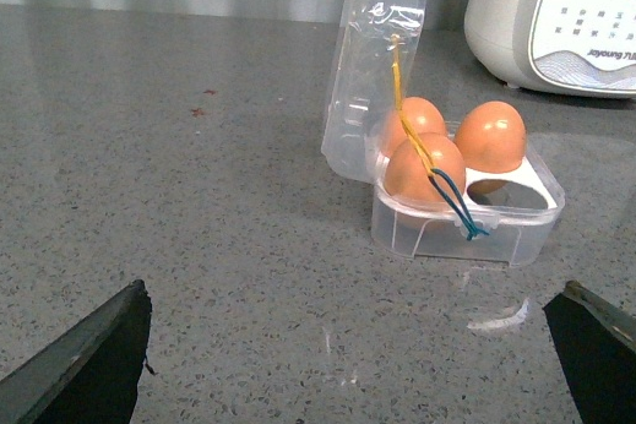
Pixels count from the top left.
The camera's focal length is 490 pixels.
fingertip distance (the appliance near (582, 7)): 42.8 cm.
